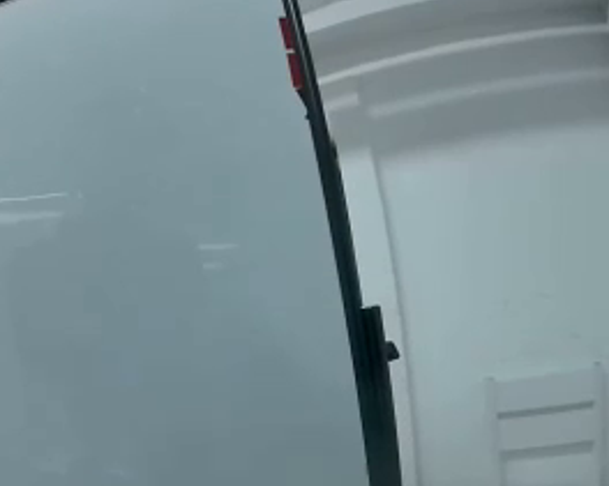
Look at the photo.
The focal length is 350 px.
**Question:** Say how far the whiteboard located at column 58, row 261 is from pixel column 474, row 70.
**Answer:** 51.1 inches

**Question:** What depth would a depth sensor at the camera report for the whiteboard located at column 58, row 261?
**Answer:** 14.0 inches

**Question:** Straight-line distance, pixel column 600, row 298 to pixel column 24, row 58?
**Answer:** 56.2 inches

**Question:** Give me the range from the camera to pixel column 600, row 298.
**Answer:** 34.8 inches

